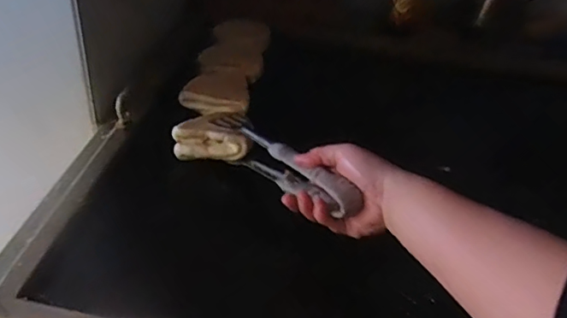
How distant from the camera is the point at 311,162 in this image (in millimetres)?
528

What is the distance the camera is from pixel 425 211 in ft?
1.479

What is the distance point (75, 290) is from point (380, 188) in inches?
15.97

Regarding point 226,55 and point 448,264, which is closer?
point 448,264

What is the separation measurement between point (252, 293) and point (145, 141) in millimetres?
240

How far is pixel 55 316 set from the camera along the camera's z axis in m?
0.454

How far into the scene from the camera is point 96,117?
70.9 centimetres

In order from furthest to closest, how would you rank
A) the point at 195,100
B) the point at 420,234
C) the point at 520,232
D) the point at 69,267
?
the point at 195,100
the point at 69,267
the point at 420,234
the point at 520,232

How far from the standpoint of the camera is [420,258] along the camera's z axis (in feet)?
1.509

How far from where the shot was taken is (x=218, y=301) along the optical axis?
0.668 metres

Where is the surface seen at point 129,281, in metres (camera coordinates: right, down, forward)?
(-0.197, 0.157, 0.663)

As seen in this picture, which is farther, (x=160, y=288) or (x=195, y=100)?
(x=195, y=100)

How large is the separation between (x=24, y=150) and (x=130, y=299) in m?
0.353

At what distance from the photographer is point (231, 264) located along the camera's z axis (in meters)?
0.673

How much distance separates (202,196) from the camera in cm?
67.8

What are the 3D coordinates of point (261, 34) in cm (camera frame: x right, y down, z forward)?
(-3.8, -21.4, 89.9)

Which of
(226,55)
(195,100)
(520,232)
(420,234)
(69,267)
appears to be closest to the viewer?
(520,232)

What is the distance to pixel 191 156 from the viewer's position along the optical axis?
2.175 ft

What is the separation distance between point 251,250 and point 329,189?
0.211m

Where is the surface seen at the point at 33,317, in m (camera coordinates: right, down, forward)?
(-0.218, 0.138, 0.452)

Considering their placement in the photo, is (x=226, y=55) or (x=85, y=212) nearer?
(x=85, y=212)

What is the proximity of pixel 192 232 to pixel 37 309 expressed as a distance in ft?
0.802

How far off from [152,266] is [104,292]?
0.066 meters
